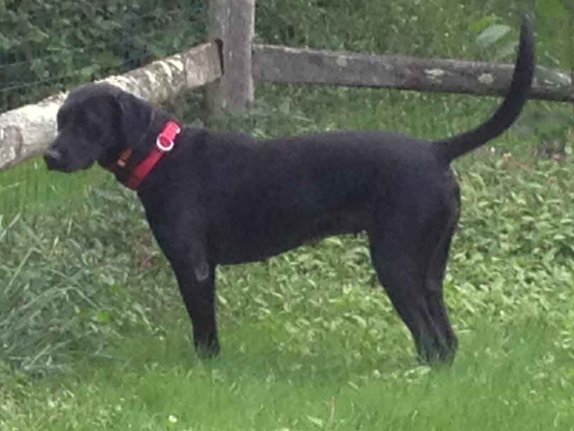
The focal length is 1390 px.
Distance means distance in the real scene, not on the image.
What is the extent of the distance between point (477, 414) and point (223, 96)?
3.82m

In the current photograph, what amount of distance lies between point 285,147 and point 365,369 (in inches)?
36.9

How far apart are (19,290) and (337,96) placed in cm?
487

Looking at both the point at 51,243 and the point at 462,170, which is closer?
the point at 51,243

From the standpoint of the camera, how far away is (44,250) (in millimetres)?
6168

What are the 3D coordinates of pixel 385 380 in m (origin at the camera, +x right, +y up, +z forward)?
(0.37, -0.62, 5.22)

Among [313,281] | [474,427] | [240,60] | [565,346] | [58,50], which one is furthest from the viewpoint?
[58,50]

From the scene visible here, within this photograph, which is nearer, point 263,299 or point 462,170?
point 263,299

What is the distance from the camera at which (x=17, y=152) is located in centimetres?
581

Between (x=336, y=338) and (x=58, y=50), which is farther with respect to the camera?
(x=58, y=50)

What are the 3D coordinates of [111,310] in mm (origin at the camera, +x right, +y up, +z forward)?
(-744, -405, 5902)

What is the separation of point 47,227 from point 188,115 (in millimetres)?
1822

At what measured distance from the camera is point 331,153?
542cm

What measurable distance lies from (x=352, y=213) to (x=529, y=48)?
3.06ft

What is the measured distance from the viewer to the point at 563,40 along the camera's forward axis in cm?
735

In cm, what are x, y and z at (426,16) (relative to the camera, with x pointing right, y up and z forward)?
(114, 163, 1140)

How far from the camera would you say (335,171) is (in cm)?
541

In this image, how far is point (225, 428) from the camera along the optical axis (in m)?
4.75

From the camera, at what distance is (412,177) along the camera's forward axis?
5.28 m

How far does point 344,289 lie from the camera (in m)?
6.61

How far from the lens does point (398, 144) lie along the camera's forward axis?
537 centimetres

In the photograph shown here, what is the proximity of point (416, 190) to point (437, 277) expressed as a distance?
495 mm

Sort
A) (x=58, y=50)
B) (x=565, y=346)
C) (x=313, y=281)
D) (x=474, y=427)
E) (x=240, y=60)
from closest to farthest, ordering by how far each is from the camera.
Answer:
1. (x=474, y=427)
2. (x=565, y=346)
3. (x=313, y=281)
4. (x=240, y=60)
5. (x=58, y=50)
